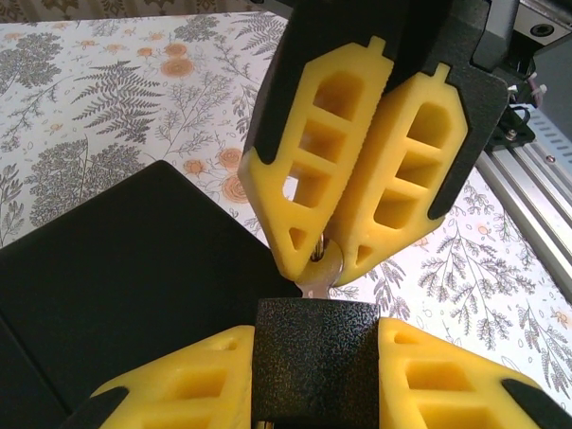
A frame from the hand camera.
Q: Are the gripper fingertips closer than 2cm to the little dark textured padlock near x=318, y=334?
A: Yes.
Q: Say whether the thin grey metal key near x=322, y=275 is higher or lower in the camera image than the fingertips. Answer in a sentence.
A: In the camera image, the thin grey metal key near x=322, y=275 appears higher than the fingertips.
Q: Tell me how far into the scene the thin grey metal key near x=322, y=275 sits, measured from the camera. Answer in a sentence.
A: The camera is separated from the thin grey metal key near x=322, y=275 by 10.3cm.
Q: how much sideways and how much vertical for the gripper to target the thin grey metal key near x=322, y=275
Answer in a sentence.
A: Relative to where the gripper currently aims, the thin grey metal key near x=322, y=275 lies 0.3cm right and 1.0cm up.
